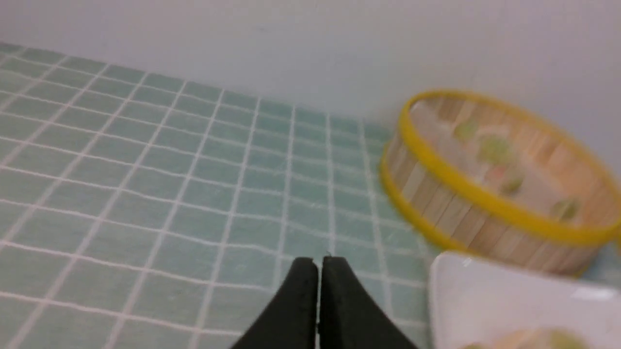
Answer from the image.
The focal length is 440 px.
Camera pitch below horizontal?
32 degrees.
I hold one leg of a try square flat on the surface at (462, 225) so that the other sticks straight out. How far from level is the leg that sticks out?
0 degrees.
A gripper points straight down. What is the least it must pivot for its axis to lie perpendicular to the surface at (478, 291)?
19 degrees.
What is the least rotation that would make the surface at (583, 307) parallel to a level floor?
35 degrees.
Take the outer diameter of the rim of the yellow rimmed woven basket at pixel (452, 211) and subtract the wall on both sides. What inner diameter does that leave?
25.2 cm.
